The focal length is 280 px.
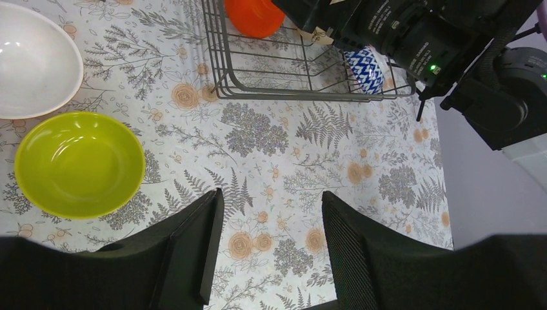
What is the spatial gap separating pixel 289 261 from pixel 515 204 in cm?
63.7

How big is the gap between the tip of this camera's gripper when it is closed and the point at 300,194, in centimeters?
35.4

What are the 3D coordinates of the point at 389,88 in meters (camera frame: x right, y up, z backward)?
(0.288, 0.176, -0.696)

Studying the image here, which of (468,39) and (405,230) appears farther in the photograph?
(405,230)

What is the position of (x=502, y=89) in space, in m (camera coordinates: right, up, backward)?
(0.186, 0.056, -0.225)

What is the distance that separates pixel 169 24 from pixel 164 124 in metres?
0.16

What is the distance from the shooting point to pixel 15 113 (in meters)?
0.27

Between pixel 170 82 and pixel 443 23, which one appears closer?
pixel 443 23

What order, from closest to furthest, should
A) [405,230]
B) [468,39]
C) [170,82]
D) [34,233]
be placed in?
1. [468,39]
2. [34,233]
3. [170,82]
4. [405,230]

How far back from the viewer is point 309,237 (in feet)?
1.62

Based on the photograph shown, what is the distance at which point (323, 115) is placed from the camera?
1.834 ft

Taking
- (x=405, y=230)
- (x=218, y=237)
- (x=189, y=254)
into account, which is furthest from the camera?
(x=405, y=230)

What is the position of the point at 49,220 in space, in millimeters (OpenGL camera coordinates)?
(-250, -69, -304)

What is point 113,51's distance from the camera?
36.6cm

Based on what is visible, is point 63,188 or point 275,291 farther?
point 275,291

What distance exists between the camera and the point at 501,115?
9.01 inches

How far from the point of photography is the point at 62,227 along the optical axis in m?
0.31

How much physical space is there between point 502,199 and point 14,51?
1.01 meters

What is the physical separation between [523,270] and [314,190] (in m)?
0.49

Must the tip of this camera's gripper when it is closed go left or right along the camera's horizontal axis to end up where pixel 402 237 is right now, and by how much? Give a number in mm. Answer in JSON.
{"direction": "right", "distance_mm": 40}

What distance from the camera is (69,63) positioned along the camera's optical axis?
11.90 inches

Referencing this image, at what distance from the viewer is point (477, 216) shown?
2.527 ft

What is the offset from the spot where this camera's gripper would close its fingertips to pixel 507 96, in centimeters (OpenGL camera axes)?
(19.0, 6.8, -7.2)

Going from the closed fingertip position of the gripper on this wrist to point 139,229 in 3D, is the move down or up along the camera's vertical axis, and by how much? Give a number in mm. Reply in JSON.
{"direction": "down", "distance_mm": 72}

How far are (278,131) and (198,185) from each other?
17.2cm

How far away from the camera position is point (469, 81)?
23.3 cm

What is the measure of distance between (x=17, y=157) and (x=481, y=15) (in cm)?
42.3
